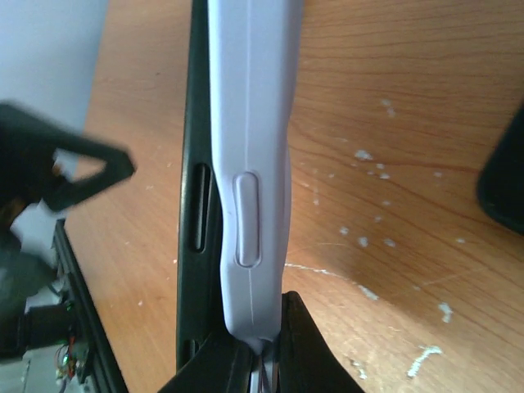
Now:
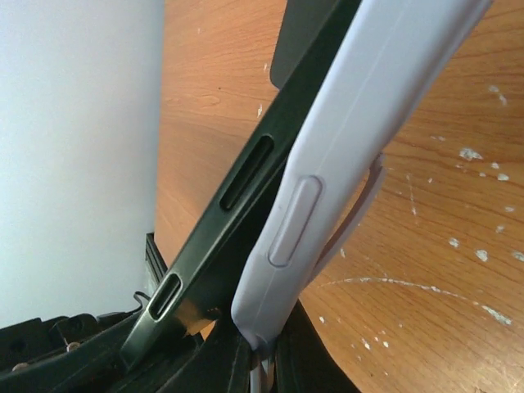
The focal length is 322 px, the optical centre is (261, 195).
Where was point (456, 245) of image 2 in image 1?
[345, 233]
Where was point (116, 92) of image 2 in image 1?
[43, 59]
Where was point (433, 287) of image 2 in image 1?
[323, 270]
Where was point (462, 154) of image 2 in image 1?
[357, 154]
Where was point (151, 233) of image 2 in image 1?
[63, 220]
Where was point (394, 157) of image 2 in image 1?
[305, 153]
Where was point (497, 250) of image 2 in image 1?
[374, 237]
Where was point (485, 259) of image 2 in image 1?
[365, 245]
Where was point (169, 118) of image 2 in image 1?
[100, 98]
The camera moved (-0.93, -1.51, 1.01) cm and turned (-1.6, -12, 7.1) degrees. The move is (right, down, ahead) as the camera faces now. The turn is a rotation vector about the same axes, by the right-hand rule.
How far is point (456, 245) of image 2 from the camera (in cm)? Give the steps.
In image 1: (345, 233)
Lens distortion: small
With the camera's turn undone = (345, 233) rotated by (1.6, 12, -7.1) degrees = (426, 211)
Shift in y = 211 - 245 = -34 px
Pixels from centre = 211 - 195 = 16 px
Depth = (focal length * move down - pixels from centre * move ahead) / shift = (322 * (-1.51) - 16 * 1.01) / (-34) = (-486.22 - 16.16) / (-34) = -502.38 / (-34) = 14.8 cm
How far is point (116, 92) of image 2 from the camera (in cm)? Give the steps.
In image 1: (43, 59)
Lens distortion: small
With the camera's turn undone = (43, 59) rotated by (1.6, 12, -7.1) degrees = (115, 86)
Shift in y = 86 - 92 = -6 px, too small to triangulate
Estimated depth: about 66.5 cm
